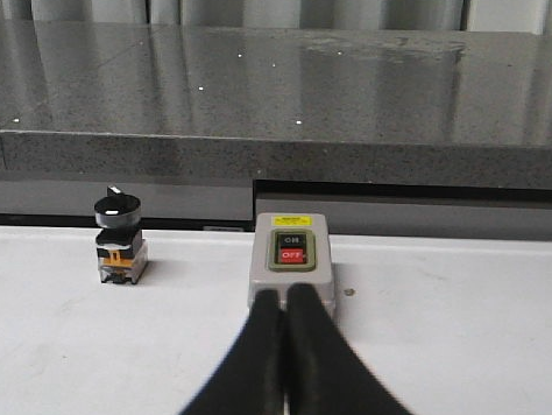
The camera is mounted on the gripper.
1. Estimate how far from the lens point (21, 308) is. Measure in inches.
17.2in
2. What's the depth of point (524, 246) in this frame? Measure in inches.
20.5in
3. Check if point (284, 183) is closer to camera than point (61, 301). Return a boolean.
false
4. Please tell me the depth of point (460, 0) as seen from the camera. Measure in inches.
41.7in
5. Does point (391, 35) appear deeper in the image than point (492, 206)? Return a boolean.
true
